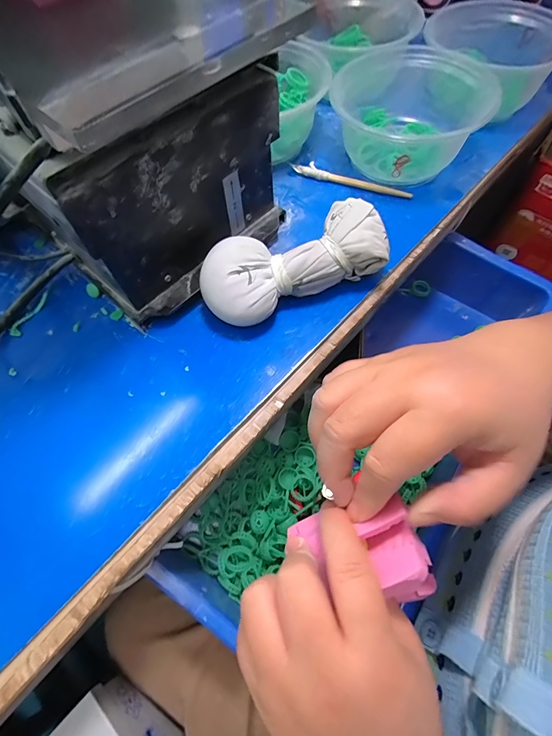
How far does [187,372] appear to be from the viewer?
0.256 m

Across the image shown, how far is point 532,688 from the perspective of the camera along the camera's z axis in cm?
15.0

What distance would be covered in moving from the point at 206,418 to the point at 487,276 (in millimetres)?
341

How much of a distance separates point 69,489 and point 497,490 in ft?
0.790

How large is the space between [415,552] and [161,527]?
0.475 ft

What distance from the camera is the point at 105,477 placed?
8.94 inches

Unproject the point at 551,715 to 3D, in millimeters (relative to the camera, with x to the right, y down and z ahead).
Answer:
(111, 139, 139)

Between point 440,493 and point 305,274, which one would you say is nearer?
point 440,493

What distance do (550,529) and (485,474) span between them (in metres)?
0.066

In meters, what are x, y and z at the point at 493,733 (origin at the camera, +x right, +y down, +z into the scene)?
(0.105, 0.177, 0.167)

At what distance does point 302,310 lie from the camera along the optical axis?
273 millimetres

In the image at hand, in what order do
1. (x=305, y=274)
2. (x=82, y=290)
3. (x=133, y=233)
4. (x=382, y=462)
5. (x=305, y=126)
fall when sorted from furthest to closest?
1. (x=305, y=126)
2. (x=82, y=290)
3. (x=305, y=274)
4. (x=133, y=233)
5. (x=382, y=462)

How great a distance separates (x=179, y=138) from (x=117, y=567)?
0.248 meters

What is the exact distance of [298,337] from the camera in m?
0.265

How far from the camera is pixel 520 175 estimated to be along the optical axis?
19.35 inches

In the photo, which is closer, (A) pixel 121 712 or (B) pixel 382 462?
(B) pixel 382 462

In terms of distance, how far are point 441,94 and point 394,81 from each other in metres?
0.049

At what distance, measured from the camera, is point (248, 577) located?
30.9cm

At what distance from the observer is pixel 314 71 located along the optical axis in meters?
0.330

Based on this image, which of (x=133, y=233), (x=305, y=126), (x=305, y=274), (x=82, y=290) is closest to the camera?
(x=133, y=233)

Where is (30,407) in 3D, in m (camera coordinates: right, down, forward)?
(-0.173, 0.028, 0.248)

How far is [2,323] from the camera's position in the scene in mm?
273

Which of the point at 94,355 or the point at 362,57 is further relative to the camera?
the point at 362,57
